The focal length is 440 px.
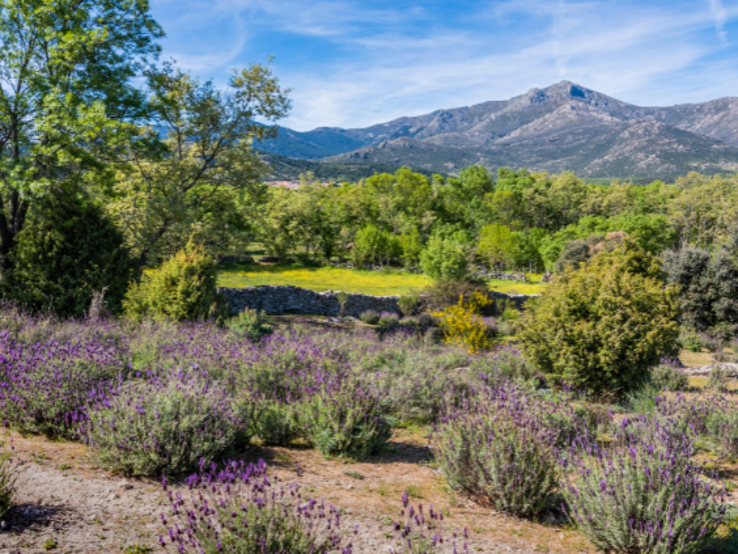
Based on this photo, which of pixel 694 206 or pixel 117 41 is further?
pixel 694 206

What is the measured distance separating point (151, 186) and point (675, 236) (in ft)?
221

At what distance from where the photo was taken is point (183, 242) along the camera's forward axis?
1526 centimetres

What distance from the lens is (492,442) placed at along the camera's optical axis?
362 cm

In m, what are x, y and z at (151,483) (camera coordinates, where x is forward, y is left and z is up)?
(3.56, 1.78, -1.69)

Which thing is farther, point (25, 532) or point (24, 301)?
point (24, 301)

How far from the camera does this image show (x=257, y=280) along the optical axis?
32.0m

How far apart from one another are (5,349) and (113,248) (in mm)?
7331

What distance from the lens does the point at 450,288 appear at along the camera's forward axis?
2291 centimetres

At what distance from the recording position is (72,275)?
11.2 m

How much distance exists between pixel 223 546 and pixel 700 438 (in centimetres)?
594

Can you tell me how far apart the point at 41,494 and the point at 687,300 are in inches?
958

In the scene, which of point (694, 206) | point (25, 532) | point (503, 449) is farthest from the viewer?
point (694, 206)

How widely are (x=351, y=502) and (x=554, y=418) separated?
8.70 feet

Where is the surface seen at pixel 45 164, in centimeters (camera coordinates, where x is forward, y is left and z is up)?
(1125, 840, 292)

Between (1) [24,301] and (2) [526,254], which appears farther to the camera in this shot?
(2) [526,254]

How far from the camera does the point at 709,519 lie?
2.98m

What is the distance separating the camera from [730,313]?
19.4 meters

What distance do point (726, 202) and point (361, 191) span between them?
45920mm

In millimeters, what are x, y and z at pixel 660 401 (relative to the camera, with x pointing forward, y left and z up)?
(5440, -3558, -1520)

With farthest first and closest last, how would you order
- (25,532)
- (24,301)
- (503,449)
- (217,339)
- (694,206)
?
(694,206), (24,301), (217,339), (503,449), (25,532)

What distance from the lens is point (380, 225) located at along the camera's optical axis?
183ft

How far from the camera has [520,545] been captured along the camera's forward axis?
3.10 metres
